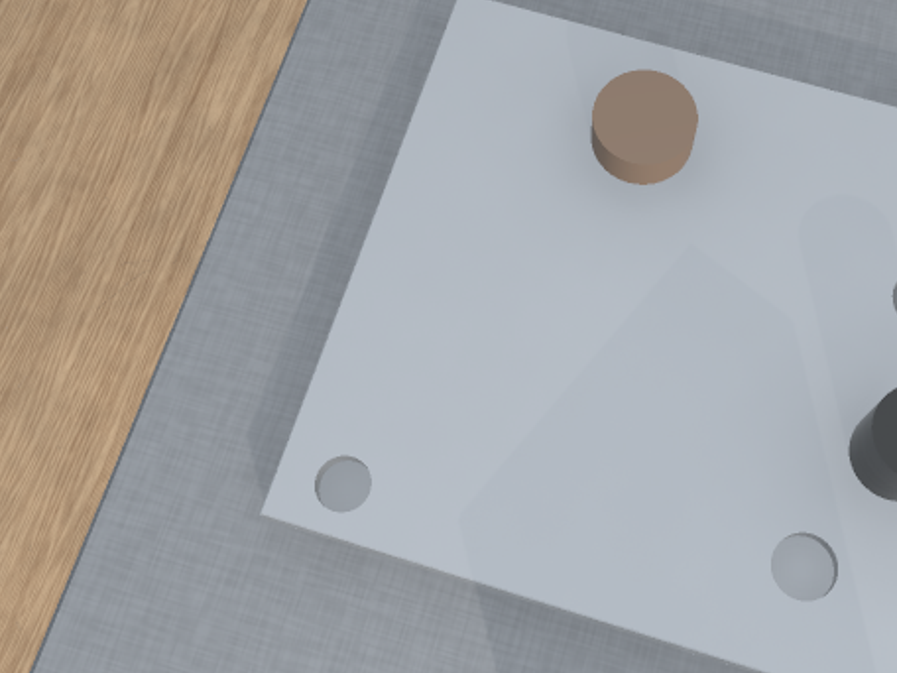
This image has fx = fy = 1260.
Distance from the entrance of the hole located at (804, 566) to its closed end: 6 mm
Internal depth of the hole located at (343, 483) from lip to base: 8 mm
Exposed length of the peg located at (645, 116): 15 mm
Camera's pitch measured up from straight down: 18°
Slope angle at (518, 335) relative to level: 0°
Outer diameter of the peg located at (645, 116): 33 mm
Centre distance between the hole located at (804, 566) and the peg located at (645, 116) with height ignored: 144 mm
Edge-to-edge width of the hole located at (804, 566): 20 mm
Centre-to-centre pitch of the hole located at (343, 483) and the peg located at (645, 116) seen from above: 146 mm
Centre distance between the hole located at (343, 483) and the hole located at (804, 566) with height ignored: 137 mm
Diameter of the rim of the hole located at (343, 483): 17 mm
